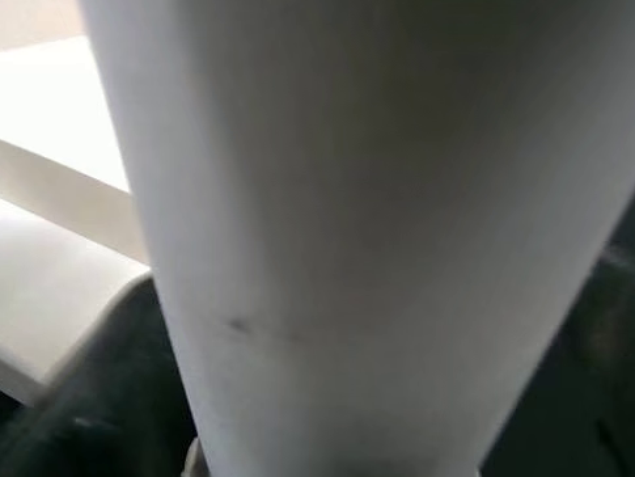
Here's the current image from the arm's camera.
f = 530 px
In terms of depth, which comes first from the camera: the spot at column 517, row 41 or the spot at column 157, row 402?
=> The spot at column 517, row 41 is nearer.
Which sits further from the lens, the spot at column 382, row 160 or the spot at column 115, row 323?
=> The spot at column 115, row 323, by depth.
How distant is the spot at column 371, row 91 from the spot at column 517, row 41?
=> Approximately 0.011m.
